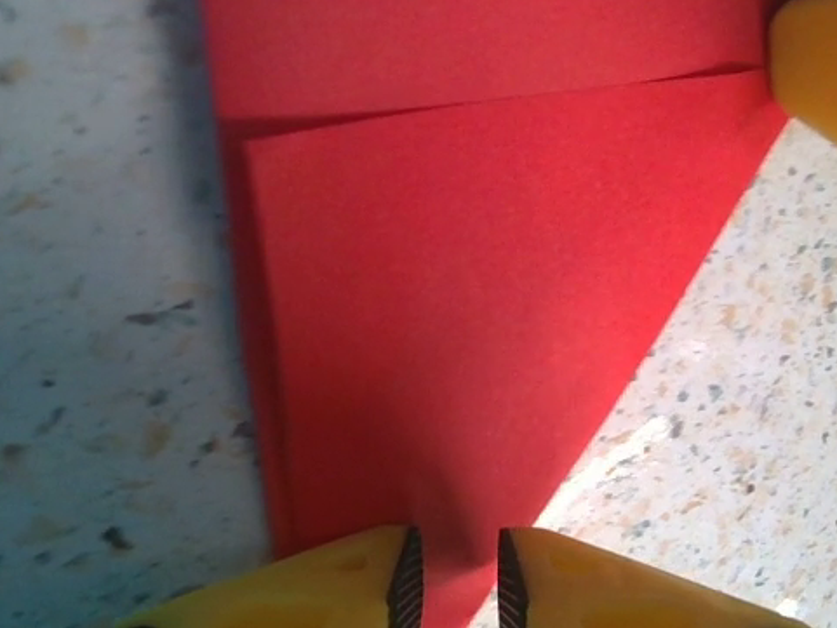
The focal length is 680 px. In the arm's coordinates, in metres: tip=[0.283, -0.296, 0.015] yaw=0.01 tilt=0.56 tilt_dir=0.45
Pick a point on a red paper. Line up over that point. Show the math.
Red paper: at (354, 2)
Going straight down, the gripper lands at: (445, 545)
Gap right in the picture: about -0.011 m
Gap up in the picture: about 0.071 m
Picture right, in the arm's axes = (cos(yaw), sin(yaw)) = (cos(0.01), sin(0.01)) = (1.000, 0.010)
Picture up, in the arm's axes = (-sin(yaw), cos(yaw)) = (-0.010, 1.000)
Move = gap right * picture right + gap up * picture up = -0.011 * (1.000, 0.010) + 0.071 * (-0.010, 1.000) = (-0.012, 0.071) m
New position = tip + move = (0.283, -0.296) + (-0.012, 0.071) = (0.271, -0.225) m
Distance to move = sqrt((-0.012)^2 + 0.071^2) = 0.072 m
Lined up already (within 0.02 m)? 0.072 >= 0.02, so no
